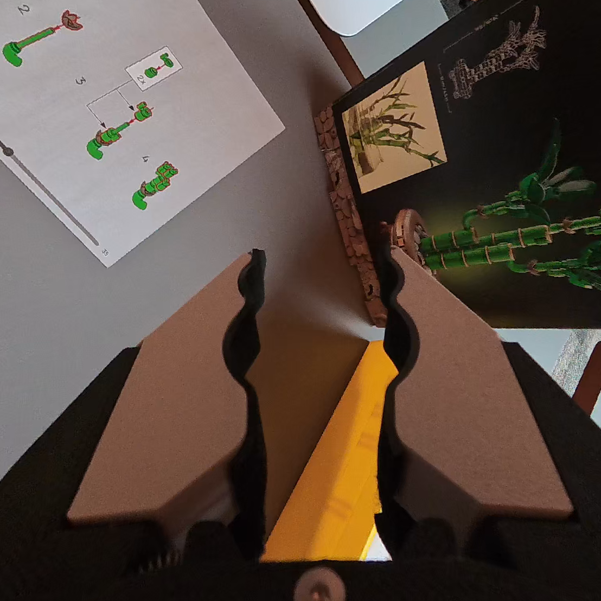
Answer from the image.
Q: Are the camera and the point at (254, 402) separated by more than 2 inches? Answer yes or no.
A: yes
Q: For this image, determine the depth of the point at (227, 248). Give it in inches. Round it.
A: 13 inches
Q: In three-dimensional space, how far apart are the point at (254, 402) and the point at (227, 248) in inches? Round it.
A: 10 inches
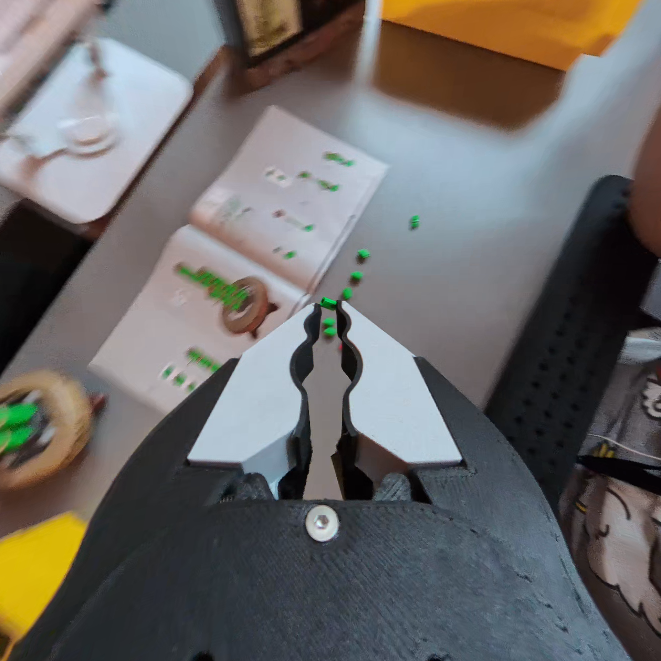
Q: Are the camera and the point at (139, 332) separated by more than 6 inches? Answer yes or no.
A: yes
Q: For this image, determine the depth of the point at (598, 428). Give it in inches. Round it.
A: 12 inches
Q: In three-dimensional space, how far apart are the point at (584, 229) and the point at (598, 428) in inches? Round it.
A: 9 inches
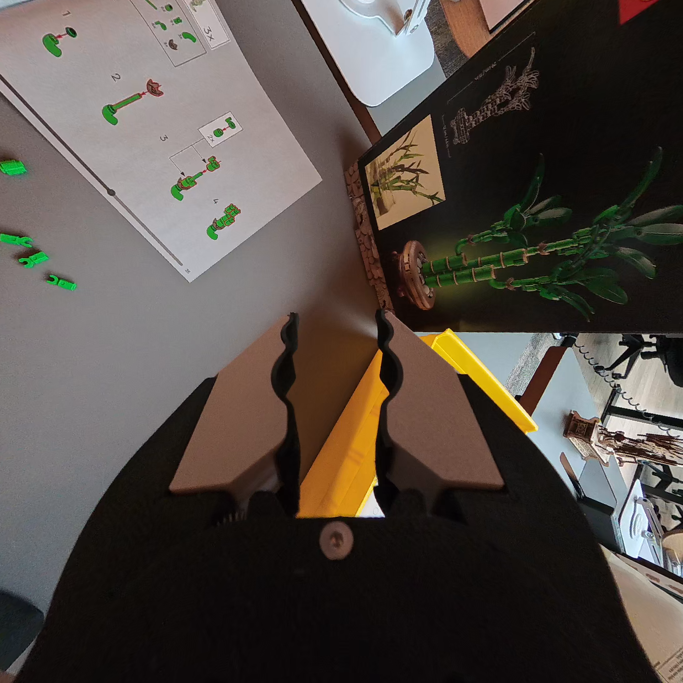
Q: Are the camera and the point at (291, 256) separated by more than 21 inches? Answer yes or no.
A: no
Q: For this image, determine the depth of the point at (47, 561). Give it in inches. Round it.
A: 8 inches
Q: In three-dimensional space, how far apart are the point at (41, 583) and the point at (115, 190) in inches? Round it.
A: 12 inches
